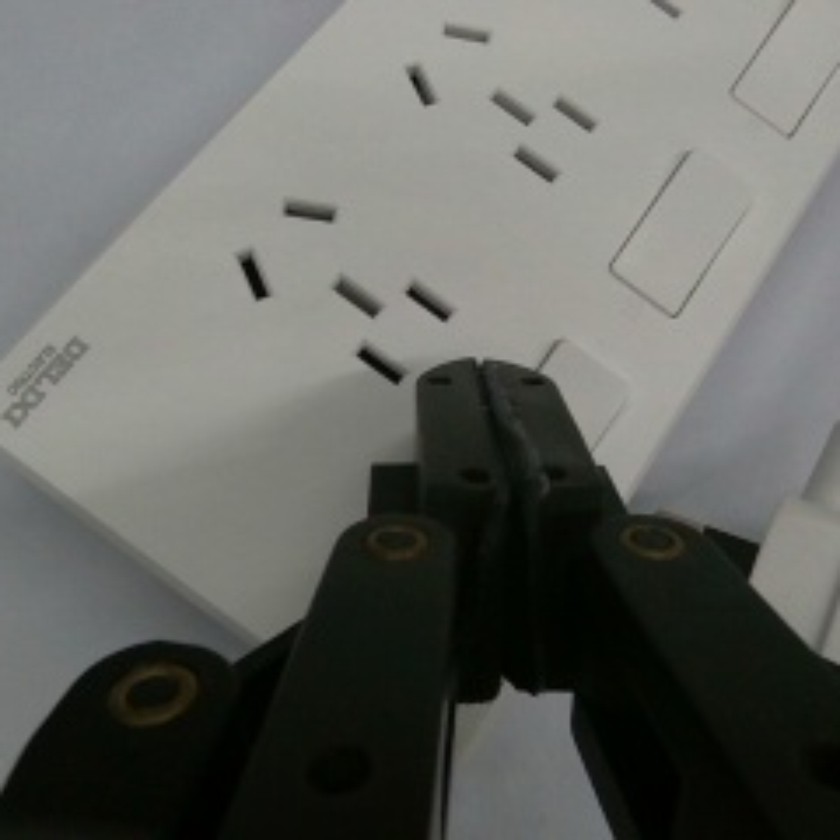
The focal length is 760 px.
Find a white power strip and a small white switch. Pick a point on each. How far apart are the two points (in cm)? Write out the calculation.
White power strip: at (512, 180), depth ≈ 12.5 cm
Small white switch: at (796, 64), depth ≈ 14.0 cm
Offset across the image ≈ 6.0 cm
Depth offset = 14.0 - 12.5 = 1.5 cm
Total distance = sqrt(offset across the image^2 + depth offset^2) = sqrt(6.0^2 + 1.5^2) = 6.2 cm
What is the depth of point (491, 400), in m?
0.095
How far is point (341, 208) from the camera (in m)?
0.119
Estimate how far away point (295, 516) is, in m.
0.107
